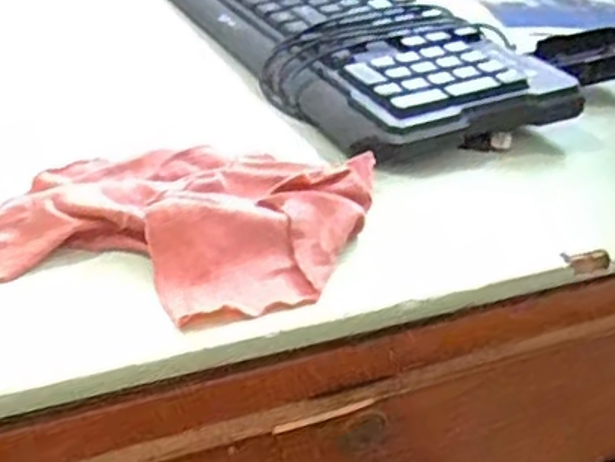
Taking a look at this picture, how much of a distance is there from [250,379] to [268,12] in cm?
33.1

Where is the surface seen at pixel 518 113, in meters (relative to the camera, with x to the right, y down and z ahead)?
(0.128, -0.071, 0.525)

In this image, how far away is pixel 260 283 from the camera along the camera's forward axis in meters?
0.391

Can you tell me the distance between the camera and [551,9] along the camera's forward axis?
32.08 inches

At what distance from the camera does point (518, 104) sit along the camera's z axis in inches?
20.53

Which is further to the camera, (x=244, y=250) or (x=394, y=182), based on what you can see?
(x=394, y=182)

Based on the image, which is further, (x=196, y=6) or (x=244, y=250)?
(x=196, y=6)

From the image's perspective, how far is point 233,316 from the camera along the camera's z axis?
1.196ft

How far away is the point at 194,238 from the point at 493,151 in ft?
0.733

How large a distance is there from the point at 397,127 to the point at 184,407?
0.202m

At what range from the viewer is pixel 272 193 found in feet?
1.466

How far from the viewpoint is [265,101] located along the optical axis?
571 millimetres

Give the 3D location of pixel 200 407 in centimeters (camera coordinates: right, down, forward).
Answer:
(-4.8, 7.9, 39.0)

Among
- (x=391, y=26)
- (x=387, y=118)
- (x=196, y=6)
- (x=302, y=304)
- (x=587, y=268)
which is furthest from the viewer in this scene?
(x=196, y=6)

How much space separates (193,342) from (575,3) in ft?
2.042

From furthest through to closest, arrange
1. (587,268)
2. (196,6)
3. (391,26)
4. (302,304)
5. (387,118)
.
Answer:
(196,6)
(391,26)
(387,118)
(587,268)
(302,304)

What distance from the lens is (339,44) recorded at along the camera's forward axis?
582 mm

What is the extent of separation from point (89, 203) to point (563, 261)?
9.16 inches

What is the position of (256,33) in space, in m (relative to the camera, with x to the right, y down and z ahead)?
(-0.037, -0.143, 0.622)

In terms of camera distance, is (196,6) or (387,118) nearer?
(387,118)

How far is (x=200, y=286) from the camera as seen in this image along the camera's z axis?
384 mm

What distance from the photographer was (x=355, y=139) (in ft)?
1.640

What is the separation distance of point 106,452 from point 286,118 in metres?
0.255
